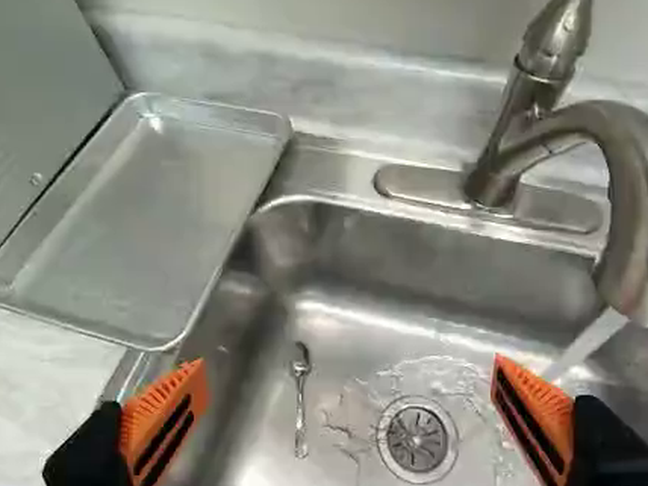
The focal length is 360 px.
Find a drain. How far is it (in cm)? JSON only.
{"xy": [415, 432], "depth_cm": 50.8}
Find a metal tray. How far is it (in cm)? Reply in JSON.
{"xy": [118, 253], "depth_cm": 39.3}
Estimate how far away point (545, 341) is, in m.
0.514
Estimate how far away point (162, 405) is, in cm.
14.0
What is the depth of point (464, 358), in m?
0.538
